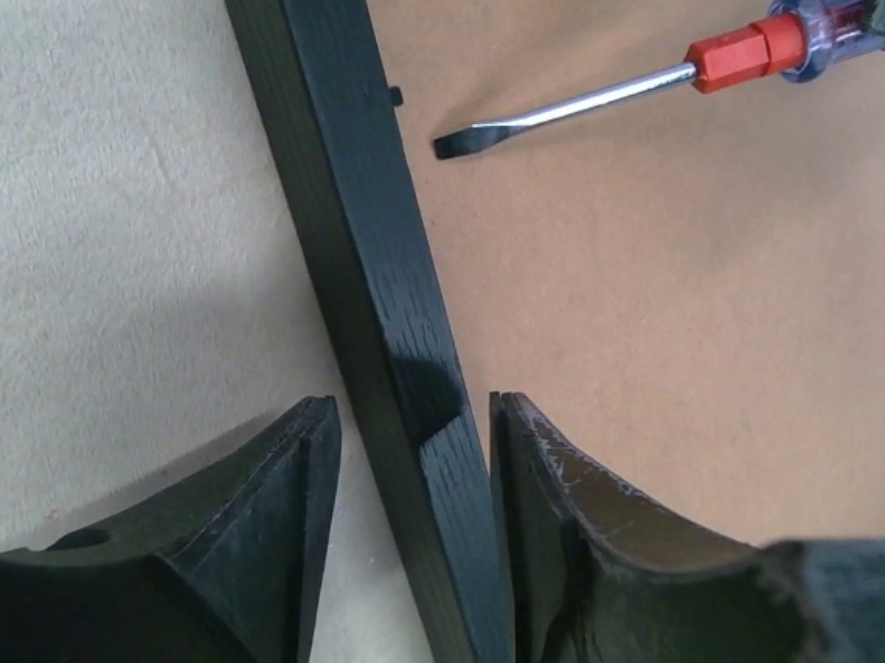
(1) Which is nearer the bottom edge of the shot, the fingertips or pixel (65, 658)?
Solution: Pixel (65, 658) is nearer the bottom of the shot than the fingertips.
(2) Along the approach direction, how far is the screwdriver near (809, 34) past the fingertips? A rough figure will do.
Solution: Around 6 cm forward.
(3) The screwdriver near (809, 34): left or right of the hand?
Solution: Pretty sure it's right.
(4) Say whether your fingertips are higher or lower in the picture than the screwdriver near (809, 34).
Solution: In the picture, the fingertips appear lower than the screwdriver near (809, 34).
